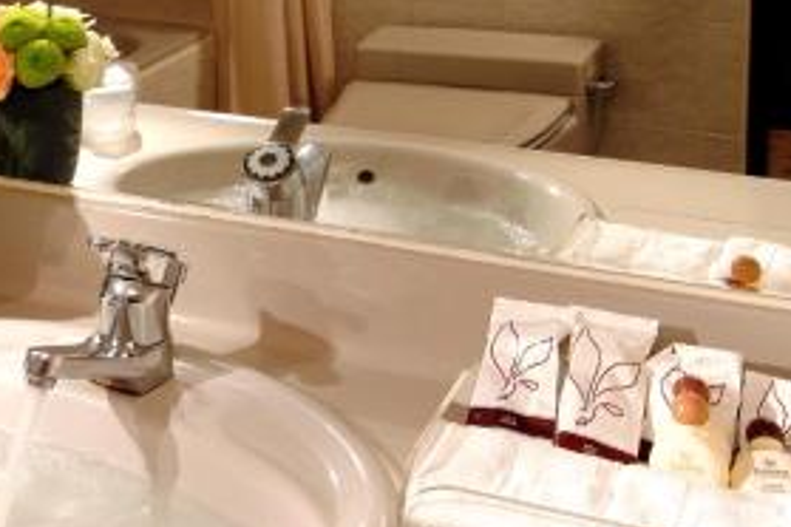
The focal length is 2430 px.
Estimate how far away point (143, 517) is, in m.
1.647
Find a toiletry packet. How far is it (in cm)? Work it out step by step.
Location: (605, 383)
Edge pixels: (596, 454), (613, 313)
Apparent size = sqrt((613 - 596)^2 + (454 - 313)^2) = 142 px
Physical size: about 9.1 cm
Distance from the camera = focal length * physical size / apparent size = 2430 * 9.1 / 142 = 155.7 cm
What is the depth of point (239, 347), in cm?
177.5
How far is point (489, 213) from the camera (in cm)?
173.0
